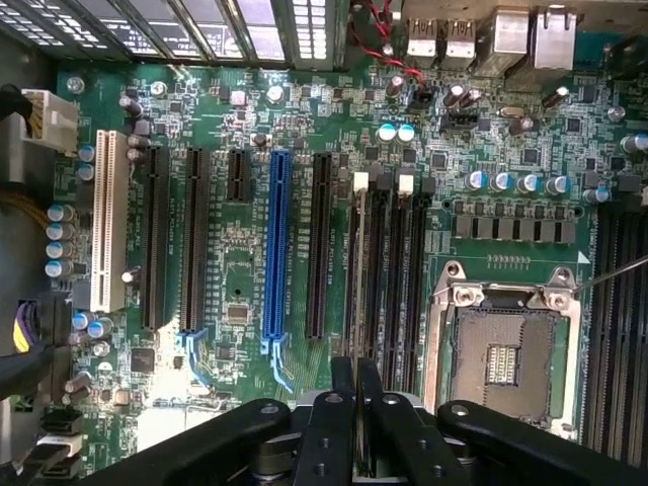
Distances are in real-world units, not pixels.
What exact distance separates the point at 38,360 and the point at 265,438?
0.111m

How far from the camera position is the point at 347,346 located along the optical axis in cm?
20.1

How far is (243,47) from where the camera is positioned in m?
0.179

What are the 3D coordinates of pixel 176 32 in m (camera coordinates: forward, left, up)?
(0.169, 0.063, 0.092)

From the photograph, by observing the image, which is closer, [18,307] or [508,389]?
[18,307]

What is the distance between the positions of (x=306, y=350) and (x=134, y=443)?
102mm

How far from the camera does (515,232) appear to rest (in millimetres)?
195

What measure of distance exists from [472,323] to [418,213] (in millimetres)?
62

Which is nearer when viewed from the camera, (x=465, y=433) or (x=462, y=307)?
(x=465, y=433)

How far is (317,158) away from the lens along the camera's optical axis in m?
0.187

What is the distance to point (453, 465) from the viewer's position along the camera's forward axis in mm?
75

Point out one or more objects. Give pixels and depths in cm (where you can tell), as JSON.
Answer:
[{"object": "ram", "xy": [358, 288]}, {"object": "motherboard", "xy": [254, 254], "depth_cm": 20.1}]

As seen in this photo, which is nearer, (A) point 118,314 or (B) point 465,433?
(B) point 465,433

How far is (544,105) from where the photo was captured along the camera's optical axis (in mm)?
196

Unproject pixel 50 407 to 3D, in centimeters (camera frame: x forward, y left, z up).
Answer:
(20.1, 13.9, -8.1)

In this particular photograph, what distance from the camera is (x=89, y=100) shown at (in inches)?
7.80

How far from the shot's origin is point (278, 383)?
0.663 ft

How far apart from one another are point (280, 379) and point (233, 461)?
0.325 ft
